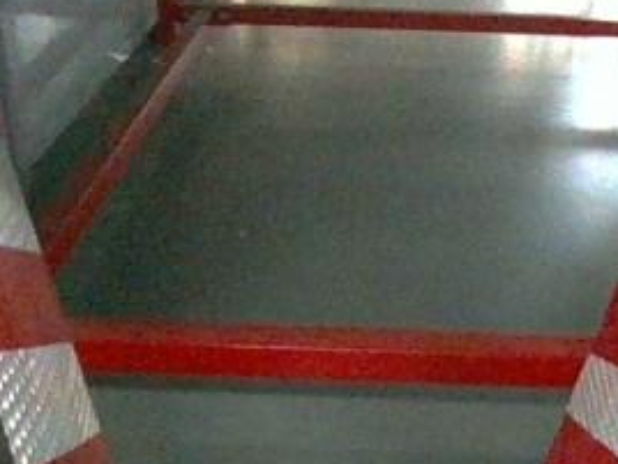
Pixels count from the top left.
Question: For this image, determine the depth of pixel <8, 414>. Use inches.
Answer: 18.9 inches

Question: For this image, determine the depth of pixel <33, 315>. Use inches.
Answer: 21.0 inches

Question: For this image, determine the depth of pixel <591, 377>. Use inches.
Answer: 26.5 inches

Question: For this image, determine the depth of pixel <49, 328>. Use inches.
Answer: 21.9 inches

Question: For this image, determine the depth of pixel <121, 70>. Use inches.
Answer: 74.3 inches

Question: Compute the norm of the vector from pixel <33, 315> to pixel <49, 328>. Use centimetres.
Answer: 2.5 centimetres

